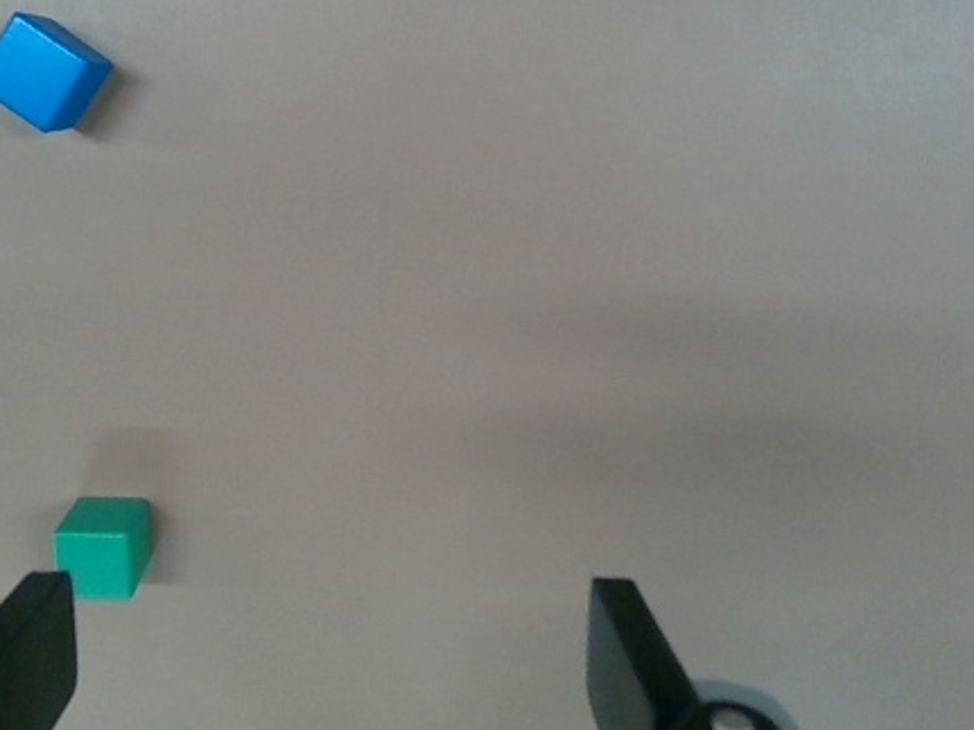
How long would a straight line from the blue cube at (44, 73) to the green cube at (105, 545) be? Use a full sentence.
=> The vector from the blue cube at (44, 73) to the green cube at (105, 545) has a length of 0.301 m.
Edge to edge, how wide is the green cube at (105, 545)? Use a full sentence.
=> The green cube at (105, 545) has a width of 0.066 m.
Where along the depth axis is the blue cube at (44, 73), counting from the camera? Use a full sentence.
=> The z-distance from the camera to the blue cube at (44, 73) is 0.494 m.
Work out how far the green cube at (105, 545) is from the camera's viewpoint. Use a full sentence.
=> The camera is separated from the green cube at (105, 545) by 0.570 m.
